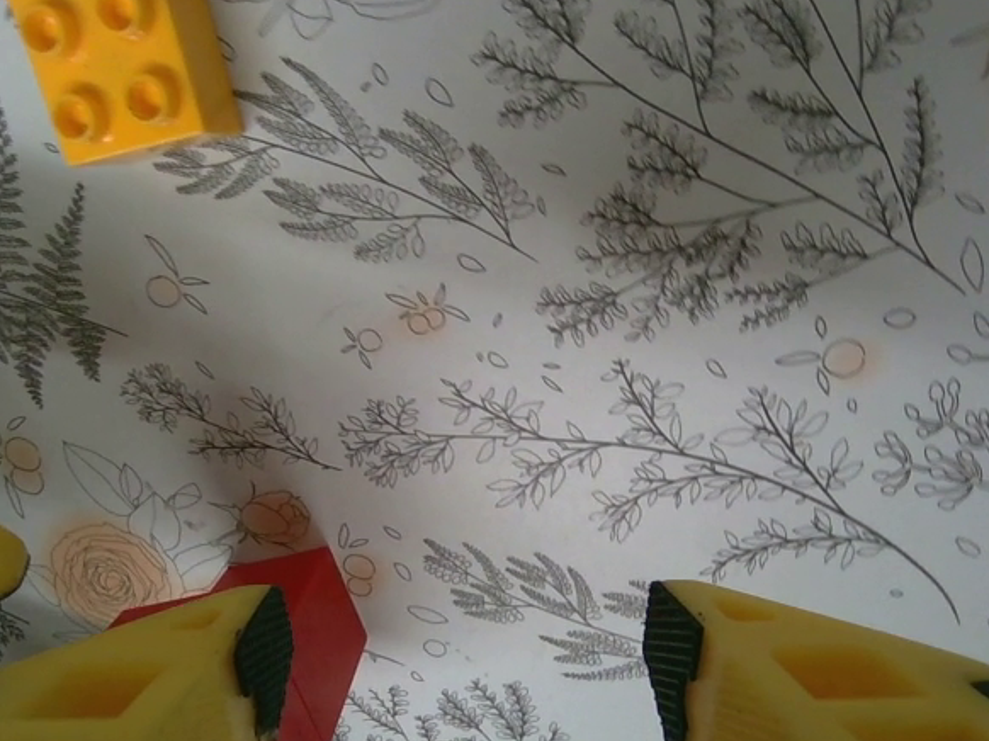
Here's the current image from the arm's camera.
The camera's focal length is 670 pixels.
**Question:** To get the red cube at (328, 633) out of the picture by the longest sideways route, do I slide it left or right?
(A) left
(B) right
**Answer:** (B) right

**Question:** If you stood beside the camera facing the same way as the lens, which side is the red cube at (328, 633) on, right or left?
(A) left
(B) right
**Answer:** (A) left

